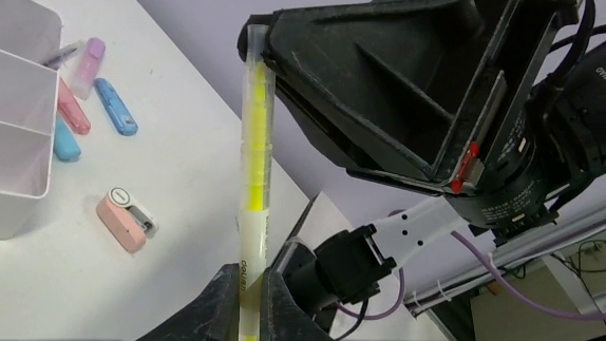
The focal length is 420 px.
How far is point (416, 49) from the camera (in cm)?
15.0
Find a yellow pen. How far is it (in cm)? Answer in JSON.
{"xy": [260, 79], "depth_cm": 12.2}
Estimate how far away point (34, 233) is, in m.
0.373
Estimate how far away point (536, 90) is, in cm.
21.6
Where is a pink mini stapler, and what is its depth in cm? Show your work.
Position in the image: (124, 216)
Endpoints: (103, 197), (146, 239)
Apparent size = √((146 - 103)² + (239 - 197)²) = 60 px
Real size ≈ 6.0 cm
Depth = focal length × real size / apparent size = 420 × 6.0 / 60 = 42.0 cm
